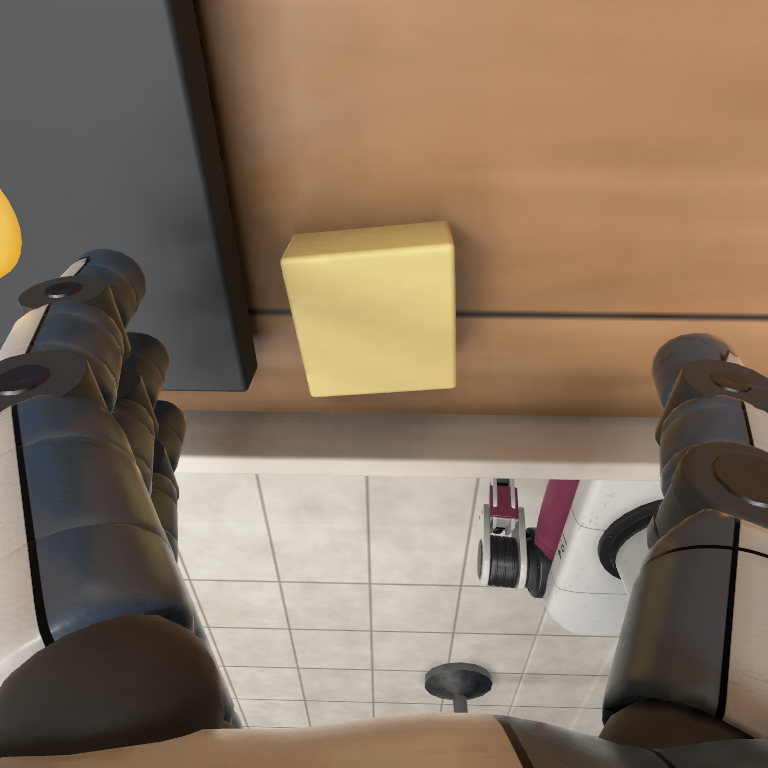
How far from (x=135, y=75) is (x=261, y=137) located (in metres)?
0.040

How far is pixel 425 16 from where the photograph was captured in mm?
136

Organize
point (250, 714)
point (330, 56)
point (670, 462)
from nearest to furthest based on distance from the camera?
point (670, 462) → point (330, 56) → point (250, 714)

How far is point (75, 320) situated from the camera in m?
0.088

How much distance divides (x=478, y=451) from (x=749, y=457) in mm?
116

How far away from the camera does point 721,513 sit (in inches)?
3.07

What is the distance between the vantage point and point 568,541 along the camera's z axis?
2.486 feet

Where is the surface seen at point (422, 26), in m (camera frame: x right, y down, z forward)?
(0.011, -0.100, 0.138)

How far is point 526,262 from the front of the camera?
0.177m

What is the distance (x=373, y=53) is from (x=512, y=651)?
230.7cm

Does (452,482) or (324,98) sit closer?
(324,98)

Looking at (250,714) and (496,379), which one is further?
(250,714)

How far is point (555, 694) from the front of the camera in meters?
2.253

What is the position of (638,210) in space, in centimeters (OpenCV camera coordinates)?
(8.6, -5.9, 16.5)

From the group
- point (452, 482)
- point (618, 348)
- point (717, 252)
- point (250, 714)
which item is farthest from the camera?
point (250, 714)

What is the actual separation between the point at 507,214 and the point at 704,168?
6.3 centimetres

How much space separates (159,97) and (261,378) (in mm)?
110

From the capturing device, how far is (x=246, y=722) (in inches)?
99.25

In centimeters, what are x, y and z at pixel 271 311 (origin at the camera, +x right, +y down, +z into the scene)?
(-4.4, -2.8, 19.1)

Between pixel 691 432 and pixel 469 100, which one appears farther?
pixel 469 100

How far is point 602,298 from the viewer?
184mm

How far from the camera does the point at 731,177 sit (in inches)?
6.25

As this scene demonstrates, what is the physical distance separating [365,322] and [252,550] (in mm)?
1681
